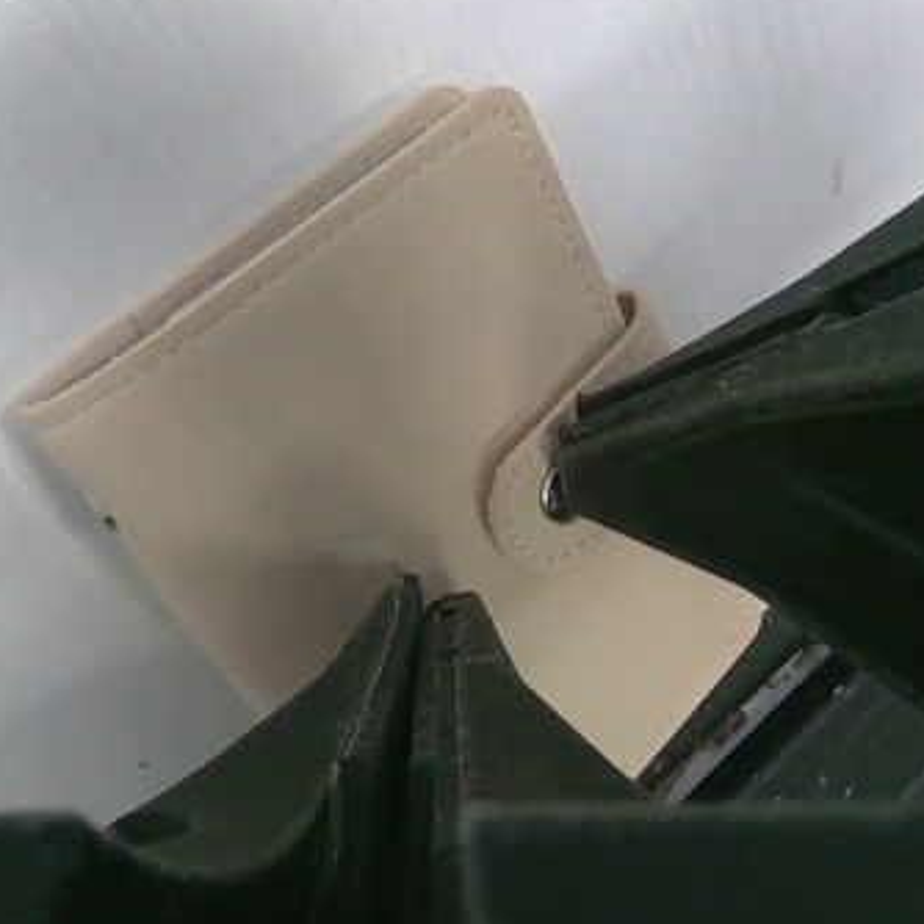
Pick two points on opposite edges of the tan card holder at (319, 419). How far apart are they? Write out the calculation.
Physical size ≈ 8.3 cm
Edge pixels: (219, 662), (660, 338)
Size in the image = √((660 − 219)² + (662 − 338)²) = 547 px
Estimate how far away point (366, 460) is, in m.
0.15
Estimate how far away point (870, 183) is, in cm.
20.9
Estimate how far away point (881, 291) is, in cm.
11.3
